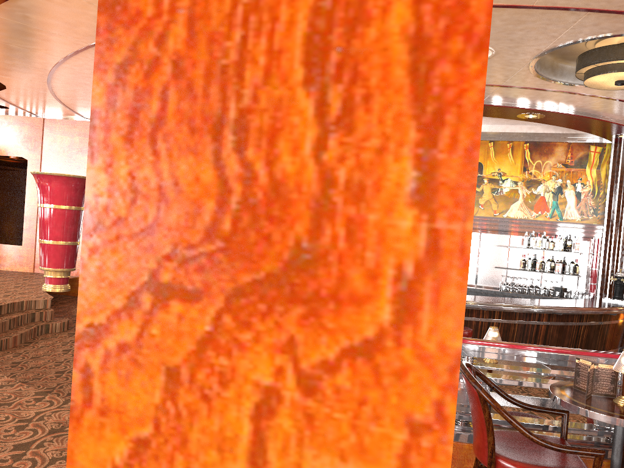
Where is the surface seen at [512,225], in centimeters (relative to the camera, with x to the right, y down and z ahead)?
(343, -27, 925)

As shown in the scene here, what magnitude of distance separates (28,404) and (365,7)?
4.19m

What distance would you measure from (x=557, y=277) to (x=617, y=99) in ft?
12.2

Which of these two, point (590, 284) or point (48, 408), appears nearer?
point (48, 408)

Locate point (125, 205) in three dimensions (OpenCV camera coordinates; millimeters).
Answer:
(-166, -32, 481)

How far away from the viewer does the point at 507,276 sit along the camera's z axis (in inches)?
367

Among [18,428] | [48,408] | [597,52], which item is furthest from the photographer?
[597,52]

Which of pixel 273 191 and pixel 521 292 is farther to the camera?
pixel 521 292

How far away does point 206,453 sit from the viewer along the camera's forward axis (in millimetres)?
468

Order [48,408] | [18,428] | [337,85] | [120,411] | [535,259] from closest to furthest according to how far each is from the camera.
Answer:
[337,85], [120,411], [18,428], [48,408], [535,259]

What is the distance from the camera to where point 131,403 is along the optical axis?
48cm

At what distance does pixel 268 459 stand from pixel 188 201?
0.76 ft

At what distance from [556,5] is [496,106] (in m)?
3.01

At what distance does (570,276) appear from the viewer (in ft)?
30.0

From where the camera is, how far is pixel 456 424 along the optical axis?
301cm

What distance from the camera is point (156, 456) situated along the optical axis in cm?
48

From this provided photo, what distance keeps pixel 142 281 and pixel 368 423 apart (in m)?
0.23

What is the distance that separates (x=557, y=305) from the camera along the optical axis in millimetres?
7044

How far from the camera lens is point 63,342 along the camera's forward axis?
7.23m

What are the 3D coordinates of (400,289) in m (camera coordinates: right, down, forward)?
(0.07, 0.04, 0.43)

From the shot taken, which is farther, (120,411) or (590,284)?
(590,284)

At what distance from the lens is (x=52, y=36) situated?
5.74 metres

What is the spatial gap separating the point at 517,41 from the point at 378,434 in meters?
5.09
